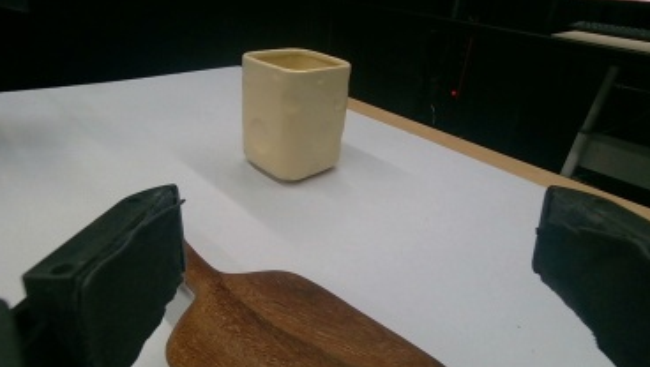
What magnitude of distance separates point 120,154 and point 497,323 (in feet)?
1.202

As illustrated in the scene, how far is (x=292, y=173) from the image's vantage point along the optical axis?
358 millimetres

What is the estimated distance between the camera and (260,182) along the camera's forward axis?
36.4cm

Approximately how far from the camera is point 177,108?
51.6 centimetres

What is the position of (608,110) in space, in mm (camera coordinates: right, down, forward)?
(1129, -292, 1513)

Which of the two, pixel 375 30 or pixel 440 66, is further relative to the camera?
pixel 440 66

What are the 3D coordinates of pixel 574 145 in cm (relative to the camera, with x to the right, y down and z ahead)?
(95.7, -14.6, 146.1)

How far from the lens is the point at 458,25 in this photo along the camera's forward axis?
3.674 feet

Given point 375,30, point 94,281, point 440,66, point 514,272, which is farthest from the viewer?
point 440,66

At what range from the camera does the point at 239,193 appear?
0.344 meters

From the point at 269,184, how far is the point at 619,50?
961mm

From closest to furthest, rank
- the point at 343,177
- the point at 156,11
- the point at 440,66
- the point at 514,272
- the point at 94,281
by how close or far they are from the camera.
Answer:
1. the point at 94,281
2. the point at 514,272
3. the point at 343,177
4. the point at 156,11
5. the point at 440,66

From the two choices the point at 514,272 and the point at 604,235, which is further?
the point at 514,272

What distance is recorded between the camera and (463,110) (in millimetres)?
2016

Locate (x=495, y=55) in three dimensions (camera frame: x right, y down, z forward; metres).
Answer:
(0.794, -0.598, 1.770)

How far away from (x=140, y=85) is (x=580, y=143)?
151.9cm

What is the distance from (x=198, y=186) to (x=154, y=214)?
28.5 centimetres

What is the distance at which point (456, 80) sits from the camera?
2.017 meters

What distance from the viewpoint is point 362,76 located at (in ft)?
5.770

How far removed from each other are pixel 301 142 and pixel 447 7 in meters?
1.722

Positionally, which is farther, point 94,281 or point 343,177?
point 343,177

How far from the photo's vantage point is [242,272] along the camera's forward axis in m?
0.258

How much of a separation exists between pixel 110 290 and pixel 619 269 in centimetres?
8.7
